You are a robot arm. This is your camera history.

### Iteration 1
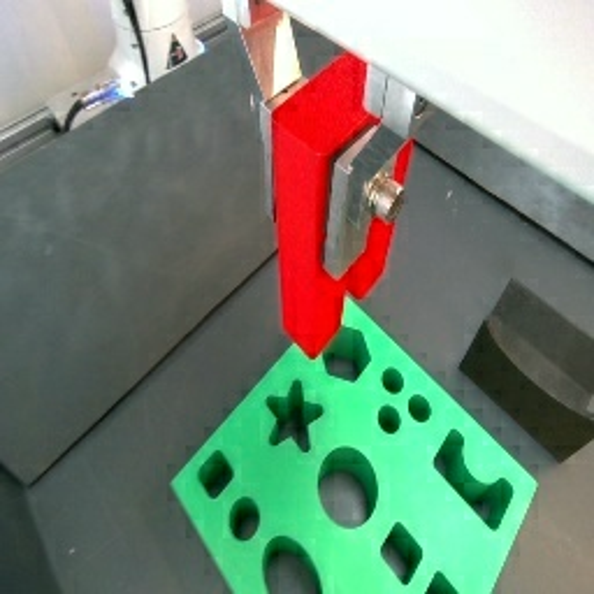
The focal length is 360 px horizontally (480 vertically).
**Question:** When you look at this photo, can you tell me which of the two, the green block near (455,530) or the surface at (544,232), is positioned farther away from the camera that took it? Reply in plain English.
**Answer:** The surface at (544,232) is further away.

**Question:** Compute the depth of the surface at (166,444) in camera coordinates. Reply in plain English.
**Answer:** I'd estimate 15.3 inches.

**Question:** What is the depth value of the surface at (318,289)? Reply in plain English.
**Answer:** Somewhere near 6.2 inches.


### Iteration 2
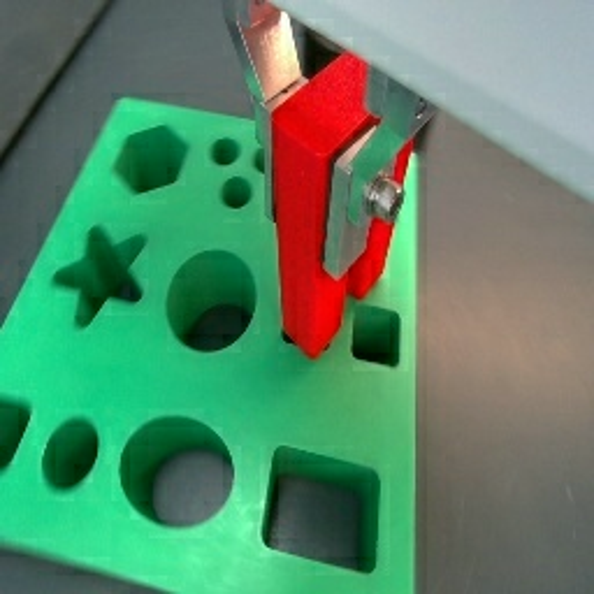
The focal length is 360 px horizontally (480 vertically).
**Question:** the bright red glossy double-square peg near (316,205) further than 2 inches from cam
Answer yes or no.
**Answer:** yes


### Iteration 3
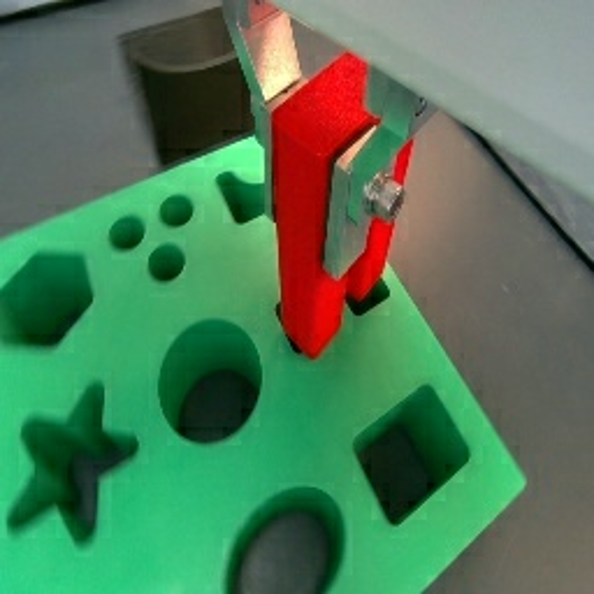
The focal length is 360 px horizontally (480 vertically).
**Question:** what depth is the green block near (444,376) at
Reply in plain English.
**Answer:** Roughly 7.7 inches.

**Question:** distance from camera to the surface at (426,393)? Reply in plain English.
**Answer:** Maybe 7.8 inches.

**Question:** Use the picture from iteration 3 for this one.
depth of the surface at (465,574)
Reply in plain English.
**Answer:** Around 7.9 inches.

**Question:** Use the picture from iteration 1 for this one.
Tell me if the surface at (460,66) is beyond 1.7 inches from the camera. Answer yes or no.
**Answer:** yes

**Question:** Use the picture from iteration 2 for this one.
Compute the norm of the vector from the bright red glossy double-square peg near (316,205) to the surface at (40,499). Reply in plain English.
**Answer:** The distance is about 6.4 inches.

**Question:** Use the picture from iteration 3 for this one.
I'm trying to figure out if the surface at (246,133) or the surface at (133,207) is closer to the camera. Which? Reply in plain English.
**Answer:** Looks like the surface at (133,207).

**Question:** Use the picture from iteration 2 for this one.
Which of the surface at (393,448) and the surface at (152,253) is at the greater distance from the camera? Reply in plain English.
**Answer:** The surface at (152,253) lies farther out.

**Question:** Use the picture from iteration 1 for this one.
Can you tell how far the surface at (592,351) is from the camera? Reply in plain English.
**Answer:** The depth is 15.4 inches.

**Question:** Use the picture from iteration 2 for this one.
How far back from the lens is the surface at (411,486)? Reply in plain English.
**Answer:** Roughly 6.9 inches.

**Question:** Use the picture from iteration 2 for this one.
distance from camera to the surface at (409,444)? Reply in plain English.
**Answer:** 7.2 inches or so.

